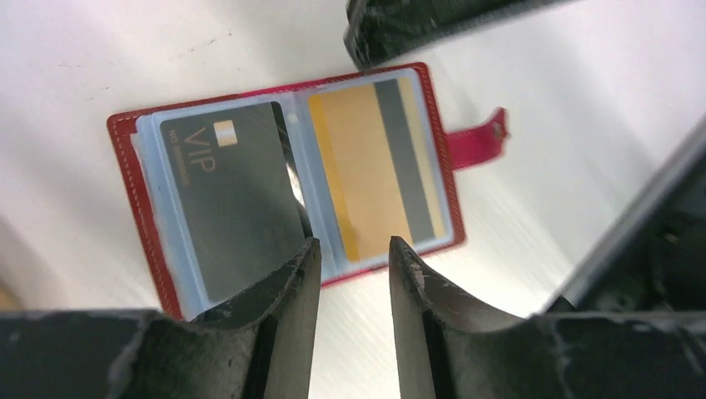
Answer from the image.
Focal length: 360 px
To push the grey credit card seen at (229, 150) away from the gripper, which side of it should your hand go on, left or right, as seen from the camera?
right
Suppose a tracker confused the two and placed the gold credit card seen at (369, 129) at the grey credit card seen at (229, 150)'s location. In the image, is its error toward the left or right?
left
Turning the picture 90 degrees clockwise into portrait, which half would hold the red card holder seen at (466, 147), the bottom or top?
bottom
In photo terms, if a rope tied to the red card holder seen at (466, 147) is pulled leftwards, does the red card holder seen at (466, 147) move away from the centre or toward the centre?
toward the centre
